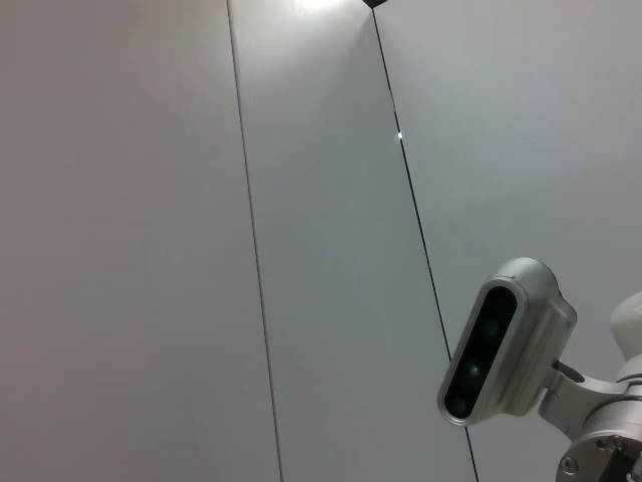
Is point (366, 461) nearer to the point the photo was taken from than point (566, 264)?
yes
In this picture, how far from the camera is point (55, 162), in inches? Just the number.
18.2
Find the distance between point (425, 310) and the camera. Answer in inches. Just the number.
31.7
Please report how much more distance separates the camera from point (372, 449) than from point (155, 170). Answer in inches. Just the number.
3.8
